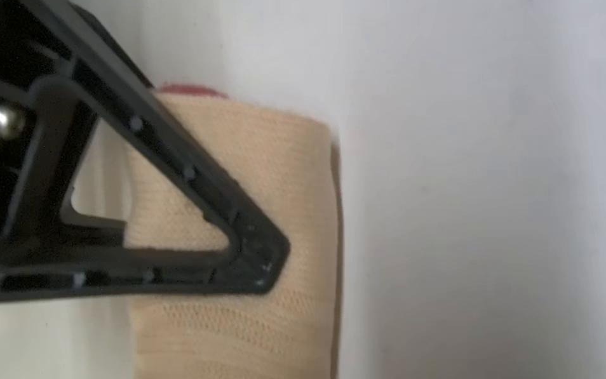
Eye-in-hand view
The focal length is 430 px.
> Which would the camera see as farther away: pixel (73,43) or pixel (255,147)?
Pixel (255,147), it's more distant.
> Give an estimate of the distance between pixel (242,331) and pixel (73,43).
0.075 m
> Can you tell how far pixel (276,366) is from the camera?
It's about 0.114 m away.
